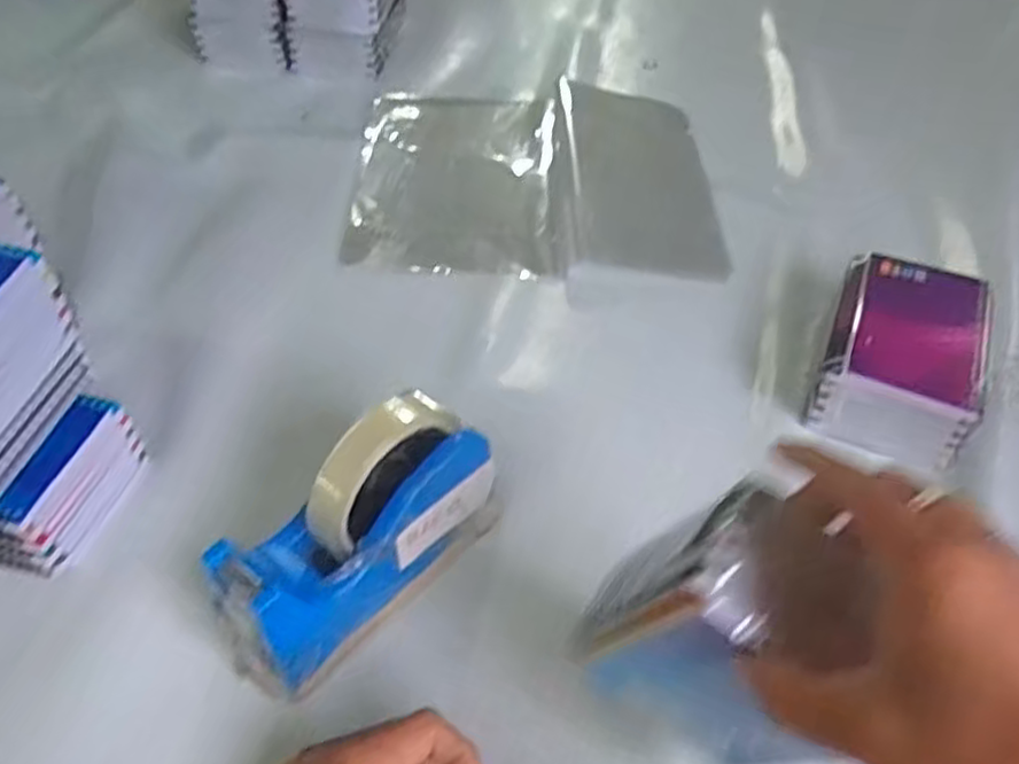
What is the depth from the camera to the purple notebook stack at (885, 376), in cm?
53.2
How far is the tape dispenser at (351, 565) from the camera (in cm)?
41.4
